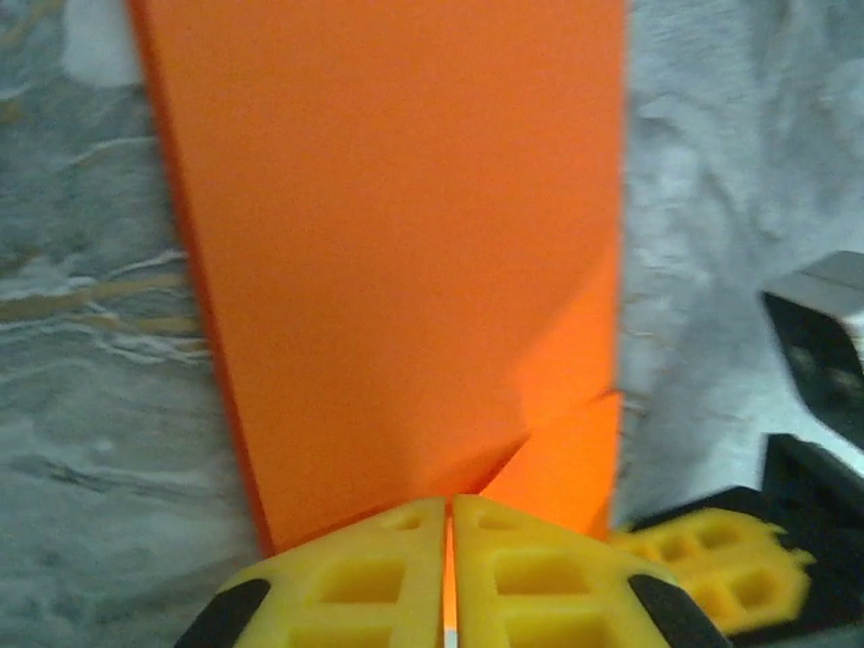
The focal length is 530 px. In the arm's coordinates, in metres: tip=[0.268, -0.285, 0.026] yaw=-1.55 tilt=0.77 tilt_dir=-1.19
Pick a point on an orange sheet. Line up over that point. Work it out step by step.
Orange sheet: at (394, 169)
Going straight down, the gripper lands at: (408, 500)
Error right in the image: about -0.002 m
Error up in the image: about 0.060 m
Image right, in the arm's axes = (cos(yaw), sin(yaw)) = (cos(-1.55), sin(-1.55)) = (0.021, -1.000)
Image up, in the arm's axes = (-sin(yaw), cos(yaw)) = (1.000, 0.021)
Move = error right * image right + error up * image up = -0.002 * (0.021, -1.000) + 0.060 * (1.000, 0.021) = (0.060, 0.003) m
Target = tip + move = (0.268, -0.285) + (0.060, 0.003) = (0.328, -0.282) m
Distance to move = sqrt(0.060^2 + 0.003^2) = 0.060 m
Lined up before the move (within 0.02 m)? 0.060 >= 0.02, so no
